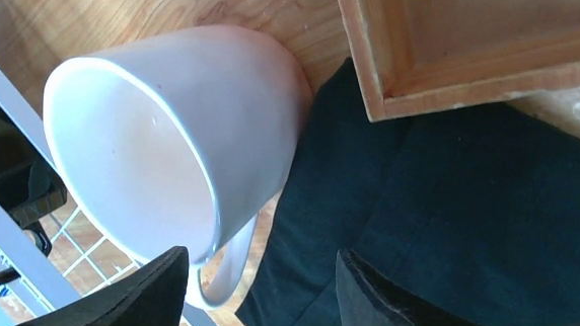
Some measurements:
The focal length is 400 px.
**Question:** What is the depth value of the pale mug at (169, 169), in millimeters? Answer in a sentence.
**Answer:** In camera coordinates, the pale mug at (169, 169) has a depth of 205 mm.

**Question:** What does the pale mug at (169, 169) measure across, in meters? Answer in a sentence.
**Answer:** The width of the pale mug at (169, 169) is 0.096 m.

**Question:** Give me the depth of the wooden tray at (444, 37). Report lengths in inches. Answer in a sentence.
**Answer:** Relative to the camera, the wooden tray at (444, 37) sits at a depth of 5.8 in.

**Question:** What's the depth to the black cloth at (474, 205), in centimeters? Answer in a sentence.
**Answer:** From where the picture was taken, the black cloth at (474, 205) is about 14.1 cm away.

